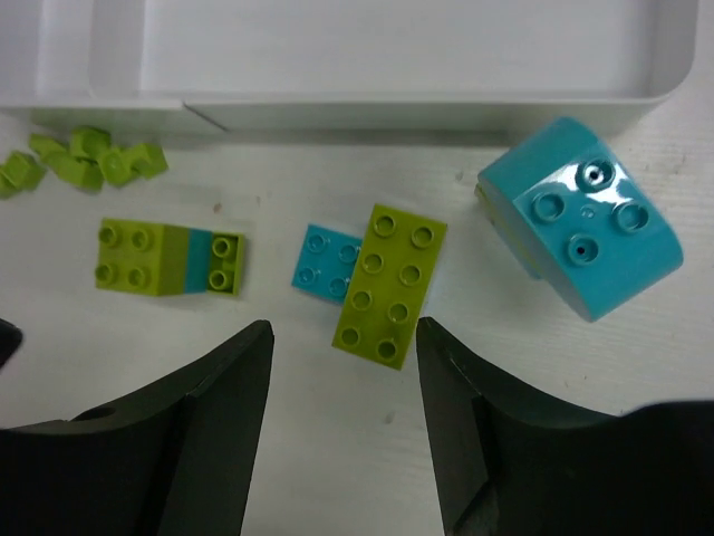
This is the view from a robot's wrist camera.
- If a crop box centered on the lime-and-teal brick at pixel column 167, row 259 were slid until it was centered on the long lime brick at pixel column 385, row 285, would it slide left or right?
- Right
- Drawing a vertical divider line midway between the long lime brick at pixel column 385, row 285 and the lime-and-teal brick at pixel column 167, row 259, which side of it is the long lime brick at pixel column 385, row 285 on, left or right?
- Right
